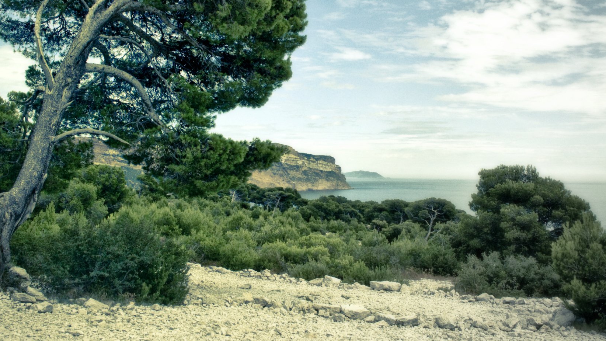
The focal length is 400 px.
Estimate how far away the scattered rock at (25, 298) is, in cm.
548.8
